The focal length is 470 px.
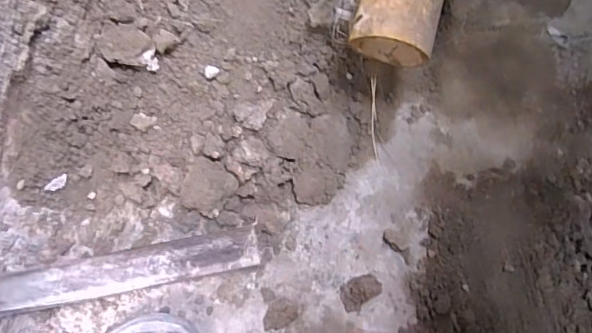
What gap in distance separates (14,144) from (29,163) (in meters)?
0.03

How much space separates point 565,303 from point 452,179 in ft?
0.52

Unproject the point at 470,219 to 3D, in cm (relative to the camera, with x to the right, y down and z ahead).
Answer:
(18.3, 5.5, 49.5)

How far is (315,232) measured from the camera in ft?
1.65

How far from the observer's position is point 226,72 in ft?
1.64

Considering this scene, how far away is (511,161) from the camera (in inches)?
20.47

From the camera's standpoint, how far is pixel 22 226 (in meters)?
0.47

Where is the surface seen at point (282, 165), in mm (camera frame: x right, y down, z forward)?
(-13, -2, 480)

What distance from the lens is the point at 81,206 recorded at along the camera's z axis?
1.567 feet

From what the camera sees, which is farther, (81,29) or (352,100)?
(352,100)

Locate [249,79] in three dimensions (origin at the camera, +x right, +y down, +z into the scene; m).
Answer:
(-0.049, -0.093, 0.501)

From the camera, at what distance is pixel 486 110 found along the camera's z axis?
1.726 ft

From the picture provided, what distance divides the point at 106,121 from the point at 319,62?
225 millimetres

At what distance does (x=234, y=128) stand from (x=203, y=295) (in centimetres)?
17.1

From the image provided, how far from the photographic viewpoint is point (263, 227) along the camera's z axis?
0.47 m

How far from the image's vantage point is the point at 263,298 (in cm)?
49.4

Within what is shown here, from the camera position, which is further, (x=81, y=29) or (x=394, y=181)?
(x=394, y=181)

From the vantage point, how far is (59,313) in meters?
0.47

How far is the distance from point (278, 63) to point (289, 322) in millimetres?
264

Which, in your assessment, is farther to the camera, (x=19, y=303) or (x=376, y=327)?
(x=376, y=327)

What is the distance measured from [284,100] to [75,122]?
8.15 inches
